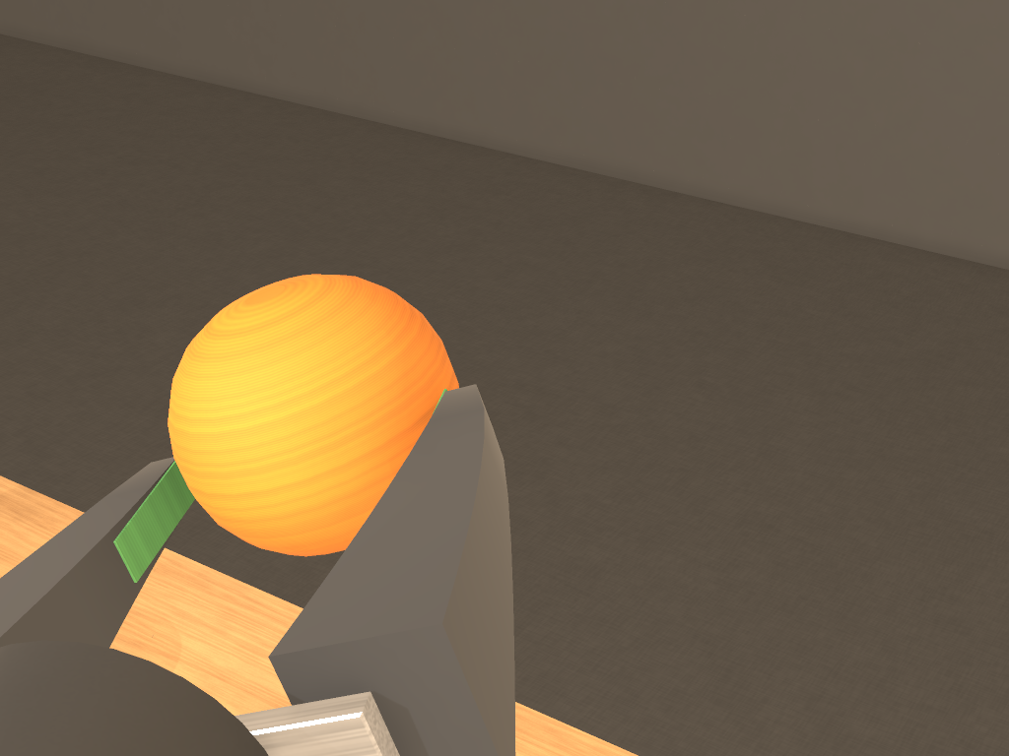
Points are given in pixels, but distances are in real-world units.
the point at (231, 366)–the point at (766, 86) distance	357 cm
the point at (176, 536)–the point at (840, 652) distance	107 cm
the point at (519, 685)–the point at (456, 363) distance	105 cm
estimated depth of the point at (840, 652)	215 cm
farthest of the point at (231, 366) and the point at (766, 86)	the point at (766, 86)
deeper of the point at (251, 337) and the point at (519, 685)	the point at (519, 685)
depth of the point at (456, 363)	300 cm
